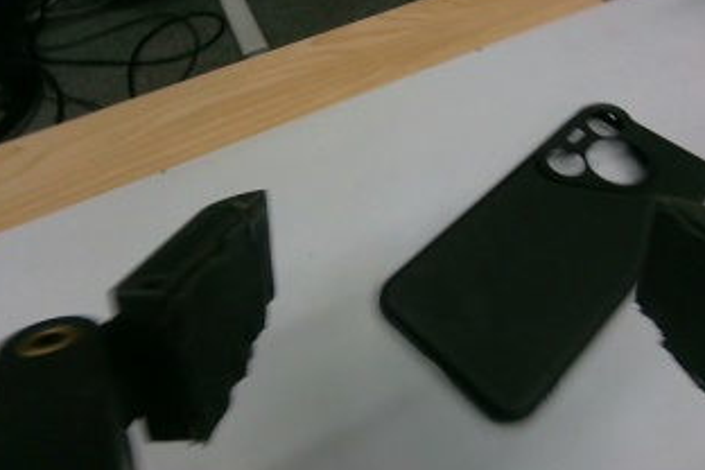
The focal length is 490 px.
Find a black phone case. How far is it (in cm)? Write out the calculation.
Location: (502, 299)
Edge pixels: (494, 189), (615, 307)
Span in pixels = sqrt((615 - 494)**2 + (307 - 189)**2) = 169 px
Physical span ~ 7.4 cm
Depth = focal length * physical span / span in pixels = 490 * 7.4 / 169 = 21.5 cm
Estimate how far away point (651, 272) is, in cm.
9.4
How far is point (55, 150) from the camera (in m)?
0.298
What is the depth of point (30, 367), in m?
0.060
